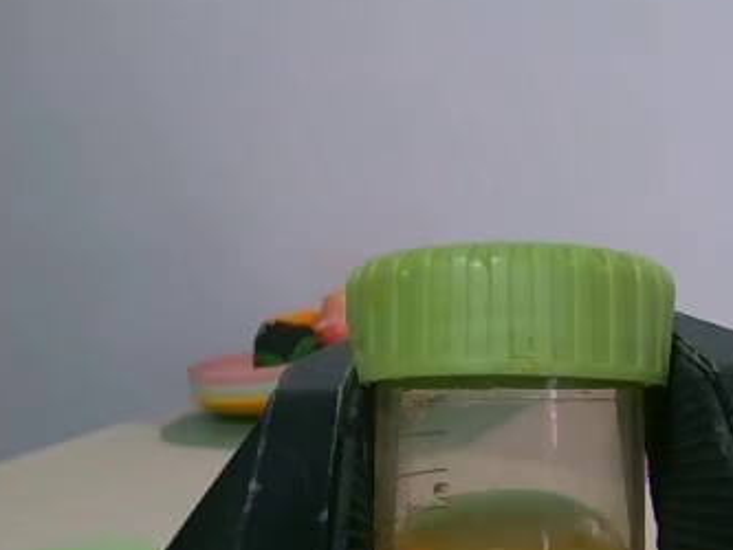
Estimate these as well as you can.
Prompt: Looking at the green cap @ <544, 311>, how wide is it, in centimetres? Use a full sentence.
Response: The green cap @ <544, 311> has a width of 1.2 centimetres.

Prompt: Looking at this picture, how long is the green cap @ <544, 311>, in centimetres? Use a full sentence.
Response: Tip to tip, the green cap @ <544, 311> measures about 3.1 centimetres.

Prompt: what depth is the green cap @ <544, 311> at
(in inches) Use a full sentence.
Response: The camera is separated from the green cap @ <544, 311> by 3.0 inches.

